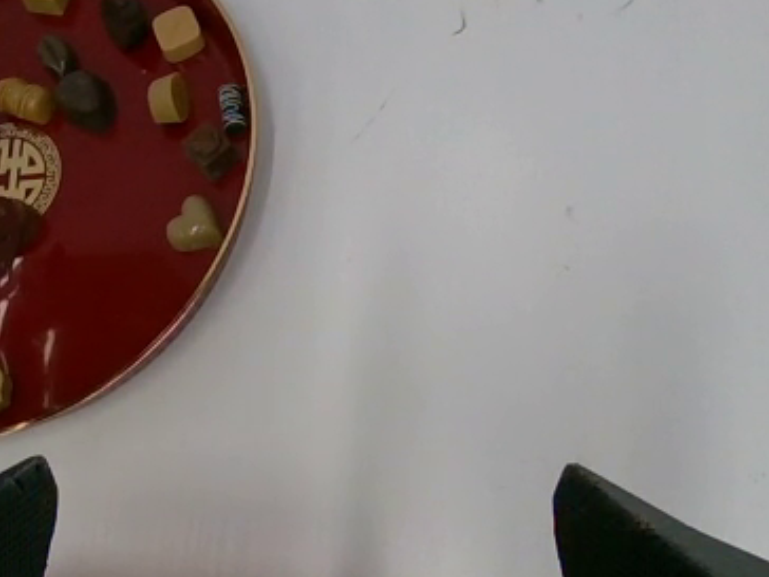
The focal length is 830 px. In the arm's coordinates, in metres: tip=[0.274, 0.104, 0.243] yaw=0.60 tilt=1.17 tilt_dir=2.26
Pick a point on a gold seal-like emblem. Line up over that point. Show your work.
Gold seal-like emblem: pixel (13, 165)
Spot straight below the gripper: (417, 570)
Gap right in the picture ~ -0.215 m
Gap up in the picture ~ 0.216 m
Picture right, in the arm's axes = (cos(yaw), sin(yaw)) = (cos(0.60), sin(0.60)) = (0.825, 0.565)
Picture up, in the arm's axes = (-sin(yaw), cos(yaw)) = (-0.565, 0.825)
Move = gap right * picture right + gap up * picture up = -0.215 * (0.825, 0.565) + 0.216 * (-0.565, 0.825) = (-0.299, 0.057) m
New position = tip + move = (0.274, 0.104) + (-0.299, 0.057) = (-0.025, 0.161) m
Length of the move = sqrt((-0.299)**2 + 0.057**2) = 0.304 m
Already lined up (within 0.02 m)? 0.304 >= 0.02, so no
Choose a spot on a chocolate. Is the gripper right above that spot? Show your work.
Chocolate: pixel (123, 11)
Spot straight below the gripper: (417, 570)
Gap right in the picture ~ -0.150 m
Gap up in the picture ~ 0.296 m
Picture right, in the arm's axes = (cos(yaw), sin(yaw)) = (cos(0.60), sin(0.60)) = (0.825, 0.565)
Picture up, in the arm's axes = (-sin(yaw), cos(yaw)) = (-0.565, 0.825)
Move = gap right * picture right + gap up * picture up = -0.150 * (0.825, 0.565) + 0.296 * (-0.565, 0.825) = (-0.291, 0.159) m
New position = tip + move = (0.274, 0.104) + (-0.291, 0.159) = (-0.017, 0.263) m
Length of the move = sqrt((-0.291)**2 + 0.159**2) = 0.332 m
Lined up (within 0.02 m)? 0.332 >= 0.02, so no
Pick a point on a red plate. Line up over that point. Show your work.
Red plate: pixel (85, 309)
Spot straight below the gripper: (417, 570)
Gap right in the picture ~ -0.165 m
Gap up in the picture ~ 0.130 m
Picture right, in the arm's axes = (cos(yaw), sin(yaw)) = (cos(0.60), sin(0.60)) = (0.825, 0.565)
Picture up, in the arm's axes = (-sin(yaw), cos(yaw)) = (-0.565, 0.825)
Move = gap right * picture right + gap up * picture up = -0.165 * (0.825, 0.565) + 0.130 * (-0.565, 0.825) = (-0.210, 0.014) m
New position = tip + move = (0.274, 0.104) + (-0.210, 0.014) = (0.064, 0.118) m
Length of the move = sqrt((-0.210)**2 + 0.014**2) = 0.210 m
Already lined up (within 0.02 m)? 0.210 >= 0.02, so no
